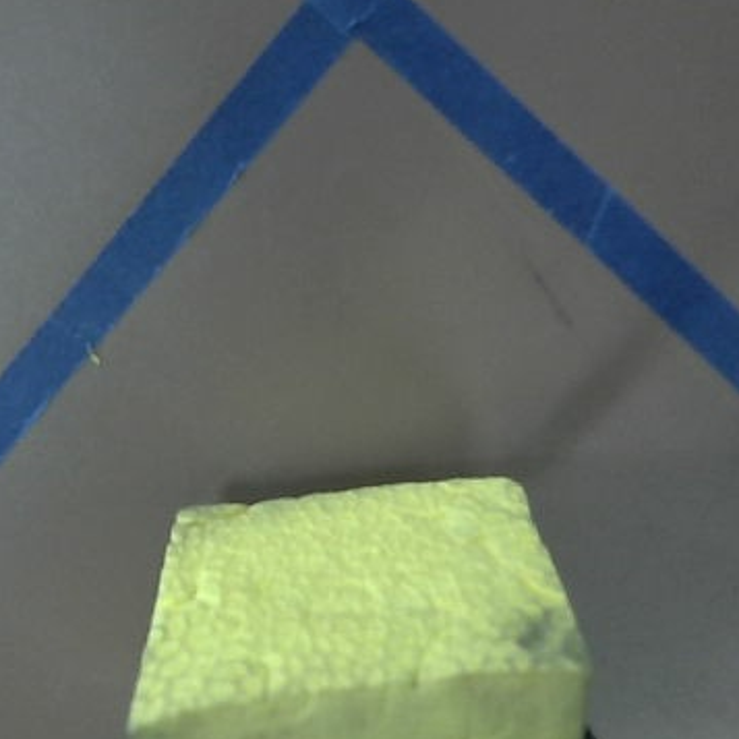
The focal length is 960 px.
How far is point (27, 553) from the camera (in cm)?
18.7
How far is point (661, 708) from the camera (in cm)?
19.3
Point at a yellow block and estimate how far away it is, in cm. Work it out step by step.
Location: (365, 677)
Opposite edges: (139, 681), (584, 681)
Apparent span = 584 - 139 = 445 px
Physical span ~ 5.5 cm
Depth = focal length * physical span / apparent span = 960 * 5.5 / 445 = 11.9 cm
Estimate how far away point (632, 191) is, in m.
0.16
